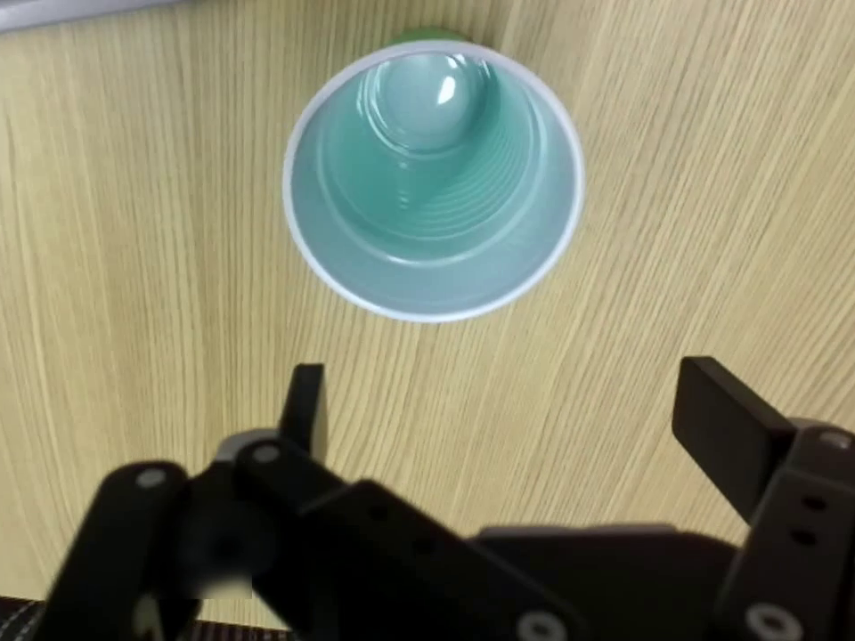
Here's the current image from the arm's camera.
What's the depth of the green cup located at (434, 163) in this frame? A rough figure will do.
Estimated at 12 inches.
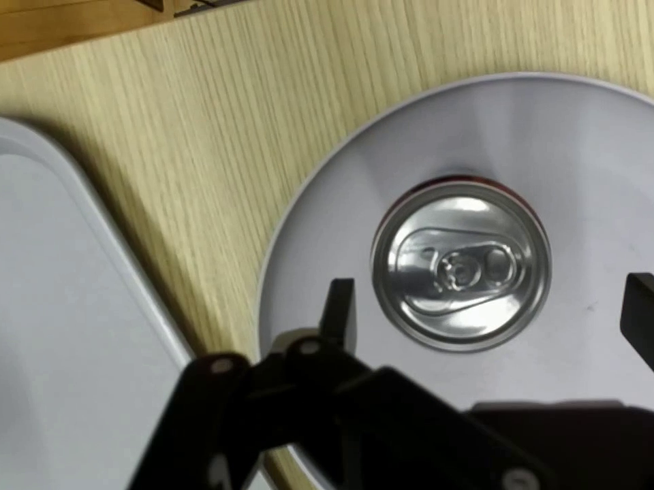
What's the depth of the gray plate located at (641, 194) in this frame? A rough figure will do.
Estimated at 9 inches.
